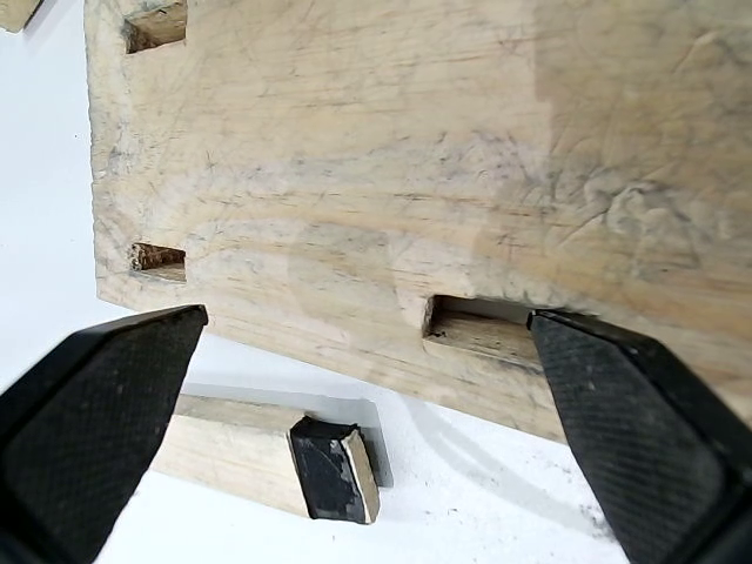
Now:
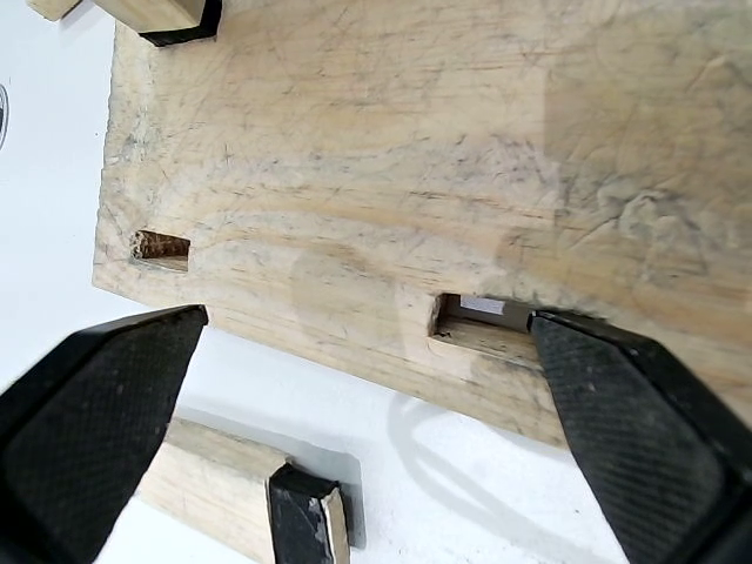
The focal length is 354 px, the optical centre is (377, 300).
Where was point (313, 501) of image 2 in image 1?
[333, 443]
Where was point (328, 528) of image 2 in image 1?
[352, 466]
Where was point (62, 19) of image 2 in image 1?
[24, 29]
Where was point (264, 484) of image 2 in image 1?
[286, 436]
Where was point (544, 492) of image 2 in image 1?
hidden
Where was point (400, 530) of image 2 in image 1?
[423, 463]
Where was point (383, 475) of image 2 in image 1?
[400, 413]
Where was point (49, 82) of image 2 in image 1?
[23, 94]
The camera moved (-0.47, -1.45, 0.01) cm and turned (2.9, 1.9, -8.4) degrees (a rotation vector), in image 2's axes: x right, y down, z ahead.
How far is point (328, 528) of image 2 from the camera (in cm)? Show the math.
In image 1: (352, 466)
Lens distortion: small
Corrected for the turn = (352, 466) rotated by (-2.9, -1.9, 8.4) degrees = (313, 483)
Shift in y = 483 − 528 = -45 px
Pixels from centre = 483 − 300 = 183 px
Depth = (focal length × move down − pixels from centre × move ahead) ÷ shift = (354 × (-1.45) − 183 × 0.01) ÷ (-45) = (-513.3 − 1.83) ÷ (-45) = -515.13 ÷ (-45) = 11.4 cm
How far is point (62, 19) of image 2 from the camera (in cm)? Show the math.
In image 1: (24, 29)
Lens distortion: too large to triangulate
Depth ≈ 21.7 cm
